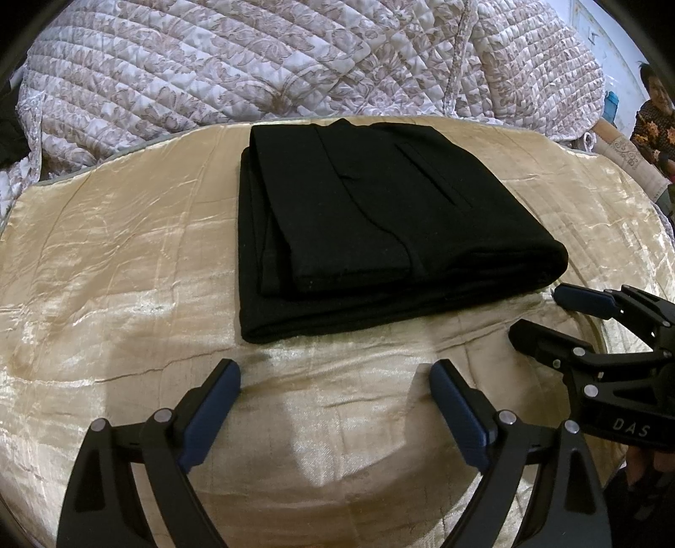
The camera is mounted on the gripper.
Next: the surface at <320, 96> or the surface at <221, 418>, which is closer to the camera?
the surface at <221, 418>
Next: the surface at <491, 406> or the surface at <345, 319>, which is closer to the camera?
the surface at <491, 406>
Looking at this photo, what's the depth of the surface at <128, 334>?
around 0.114 metres
Now find how far the surface at <320, 96> is from the surface at <345, 319>.
around 0.353 metres
